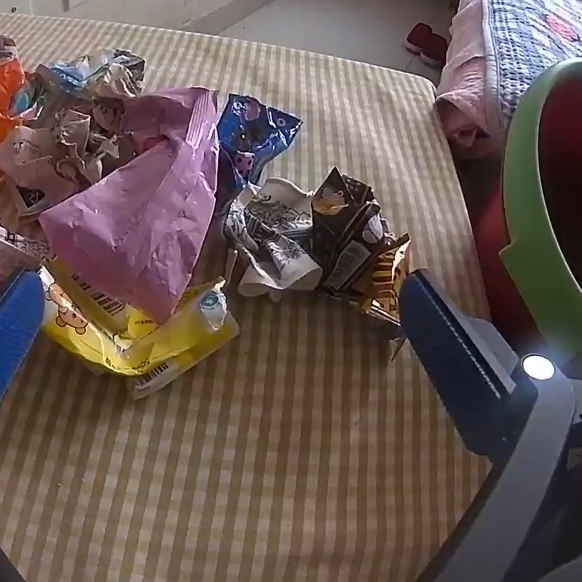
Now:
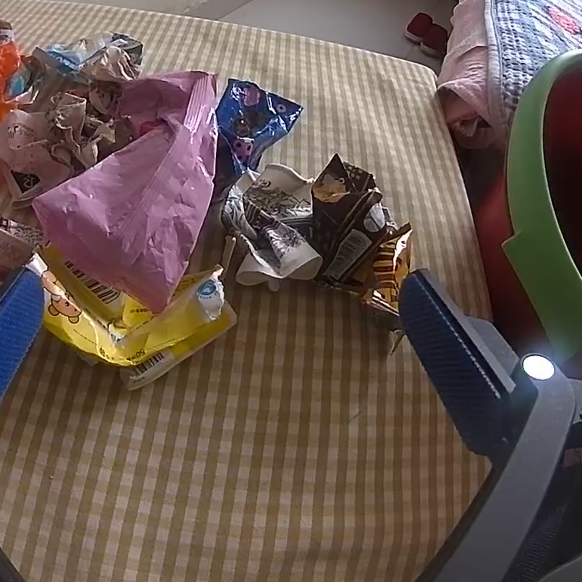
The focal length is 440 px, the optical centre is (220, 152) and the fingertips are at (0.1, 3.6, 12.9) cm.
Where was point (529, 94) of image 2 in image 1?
[525, 103]
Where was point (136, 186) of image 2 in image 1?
[140, 201]
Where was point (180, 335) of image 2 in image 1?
[183, 345]
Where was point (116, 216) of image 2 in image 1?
[121, 231]
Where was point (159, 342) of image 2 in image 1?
[163, 352]
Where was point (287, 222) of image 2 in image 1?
[288, 234]
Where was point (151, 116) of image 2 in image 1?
[153, 132]
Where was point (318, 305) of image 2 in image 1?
[319, 315]
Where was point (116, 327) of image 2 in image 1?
[121, 338]
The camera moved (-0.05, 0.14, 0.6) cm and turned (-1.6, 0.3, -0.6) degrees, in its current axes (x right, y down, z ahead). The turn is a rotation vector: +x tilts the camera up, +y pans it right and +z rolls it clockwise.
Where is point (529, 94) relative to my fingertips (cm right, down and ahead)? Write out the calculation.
Same point in image 1: (525, 103)
Lens distortion: too large to triangulate
Estimated depth ~ 22.5 cm
Right of the camera ~ 19.4 cm
Down from the camera ~ -3.7 cm
From the fingertips = (right, down, depth) - fingertips = (19.4, -3.7, 22.5) - (0.1, 3.6, 12.9) = (19.3, -7.3, 9.6) cm
Between the fingers? no
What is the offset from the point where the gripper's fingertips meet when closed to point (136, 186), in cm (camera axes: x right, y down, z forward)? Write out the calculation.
Same point in image 1: (140, 201)
Lens distortion: small
With the camera's turn undone = (140, 201) rotated by (1.6, -0.3, 0.6) degrees = (137, 188)
Shift in y = 188 - 186 = 2 px, too small to triangulate
Estimated depth ~ 19.3 cm
Right of the camera = (x - centre x) * depth / focal length = (136 - 220) * 19.3 / 440 = -3.7 cm
Down from the camera = (y - centre y) * depth / focal length = (186 - 152) * 19.3 / 440 = 1.5 cm
From the fingertips = (right, down, depth) - fingertips = (-3.7, 1.5, 19.3) - (0.1, 3.6, 12.9) = (-3.8, -2.1, 6.4) cm
Between the fingers? no
